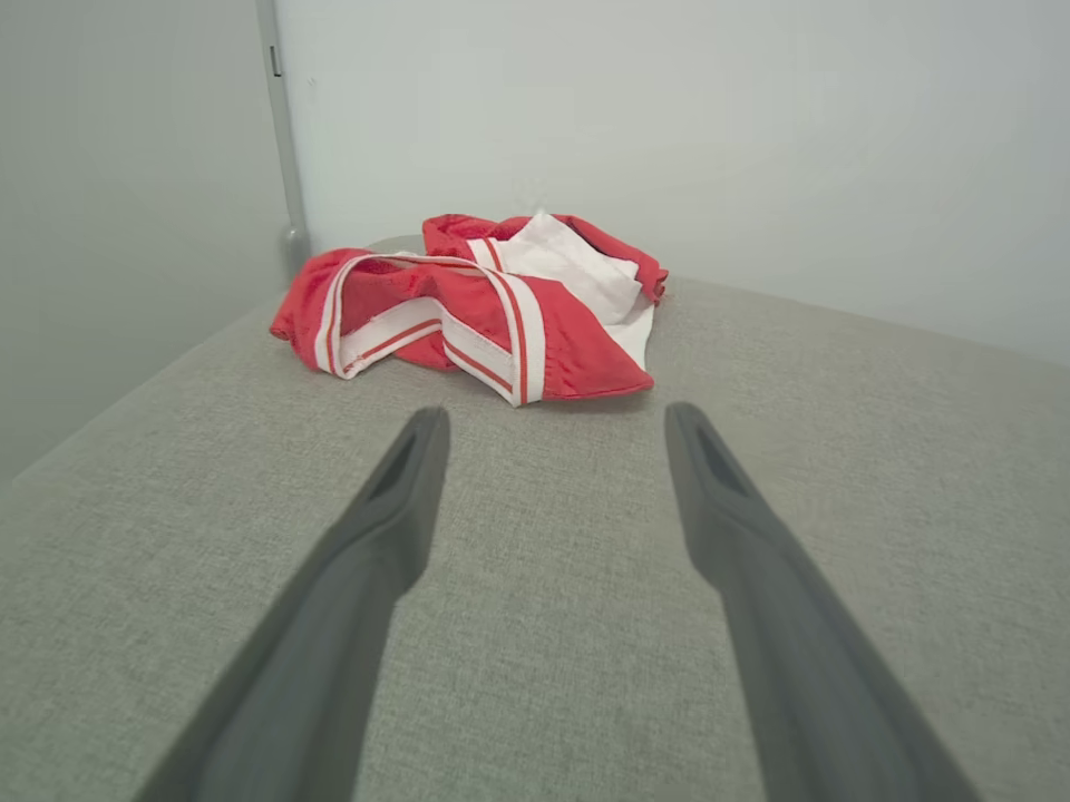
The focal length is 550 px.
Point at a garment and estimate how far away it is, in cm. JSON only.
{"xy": [476, 306], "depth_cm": 28.8}
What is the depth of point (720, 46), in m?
0.557
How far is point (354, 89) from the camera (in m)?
0.659
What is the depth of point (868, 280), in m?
0.643
